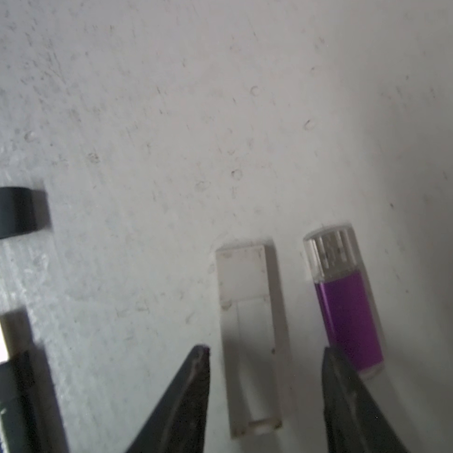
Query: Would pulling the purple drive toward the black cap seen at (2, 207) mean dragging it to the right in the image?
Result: No
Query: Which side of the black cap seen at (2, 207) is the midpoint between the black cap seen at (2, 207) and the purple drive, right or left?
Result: Right
